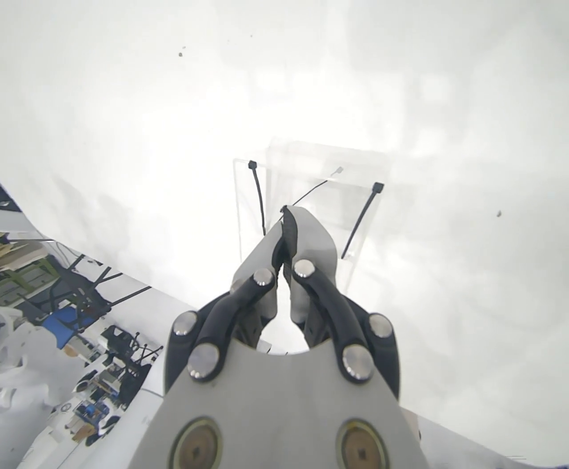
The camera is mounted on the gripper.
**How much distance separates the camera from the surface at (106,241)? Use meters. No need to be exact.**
0.36m.

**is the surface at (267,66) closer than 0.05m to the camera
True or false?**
False.

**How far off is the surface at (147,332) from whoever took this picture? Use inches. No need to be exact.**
127in.

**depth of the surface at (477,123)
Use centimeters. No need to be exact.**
11cm.

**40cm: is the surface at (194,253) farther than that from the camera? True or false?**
False.

